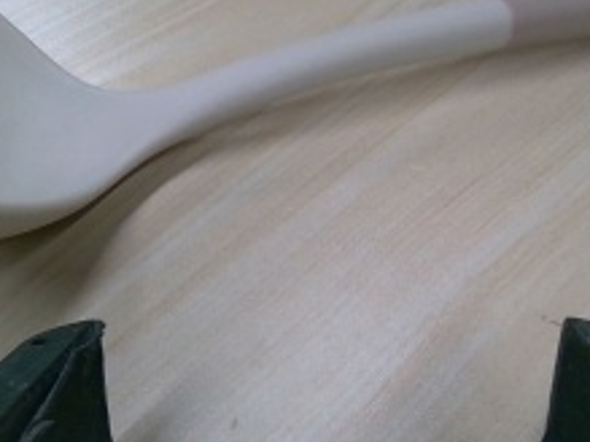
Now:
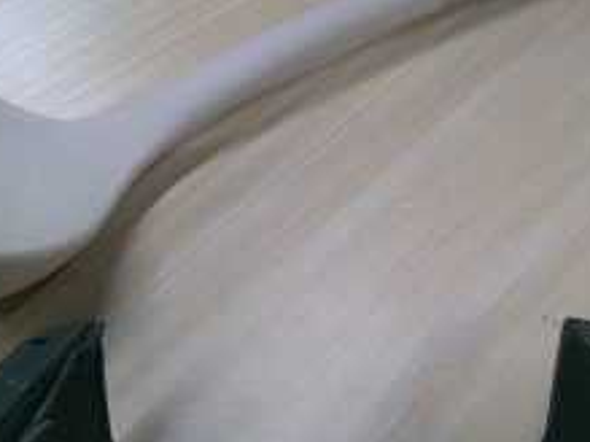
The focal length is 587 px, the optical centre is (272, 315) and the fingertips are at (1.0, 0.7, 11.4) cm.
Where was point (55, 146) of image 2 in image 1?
[78, 108]
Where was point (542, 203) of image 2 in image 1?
[544, 170]
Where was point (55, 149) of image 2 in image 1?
[78, 111]
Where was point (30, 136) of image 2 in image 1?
[59, 94]
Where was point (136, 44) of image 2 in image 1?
[156, 17]
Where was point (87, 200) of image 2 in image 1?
[95, 165]
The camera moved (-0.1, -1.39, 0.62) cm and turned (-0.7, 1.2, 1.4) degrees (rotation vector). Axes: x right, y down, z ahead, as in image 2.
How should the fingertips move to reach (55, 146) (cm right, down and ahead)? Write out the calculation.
Same point in image 1: (78, 108)
Lens distortion: small
With the camera's turn undone = (78, 108) rotated by (0.7, -1.2, -1.4) degrees = (58, 103)
Parallax in y = 103 - 146 = -43 px
Pixels from centre = 103 - 315 = -212 px
Depth = (focal length · move down - pixels from centre · move ahead) / parallax = (587 · (-1.39) - (-212) · 0.62) / (-43) = (-815.93 - (-131.44)) / (-43) = -684.49 / (-43) = 15.9 cm
Right of the camera = (x - centre x) · depth / focal length = (55 - 272) · 15.9 / 587 = -5.9 cm
Down from the camera = (y - centre y) · depth / focal length = (146 - 315) · 15.9 / 587 = -4.6 cm
Offset = (right, down, depth) - fingertips = (-5.9, -4.6, 15.9) - (1.0, 0.7, 11.4) = (-6.9, -5.3, 4.5) cm
Would the fingertips close on that exact spot? no
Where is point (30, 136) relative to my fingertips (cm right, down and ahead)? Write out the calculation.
Same point in image 1: (59, 94)
Lens distortion: small
With the camera's turn undone = (59, 94) rotated by (0.7, -1.2, -1.4) degrees = (38, 89)
Parallax in y = 89 - 136 = -47 px
Pixels from centre = 89 - 315 = -226 px
Depth = (focal length · move down - pixels from centre · move ahead) / parallax = (587 · (-1.39) - (-226) · 0.62) / (-47) = (-815.93 - (-140.12)) / (-47) = -675.81 / (-47) = 14.4 cm
Right of the camera = (x - centre x) · depth / focal length = (30 - 272) · 14.4 / 587 = -5.9 cm
Down from the camera = (y - centre y) · depth / focal length = (136 - 315) · 14.4 / 587 = -4.4 cm
Offset = (right, down, depth) - fingertips = (-5.9, -4.4, 14.4) - (1.0, 0.7, 11.4) = (-6.9, -5.1, 3.0) cm
Would the fingertips close on that exact spot? no
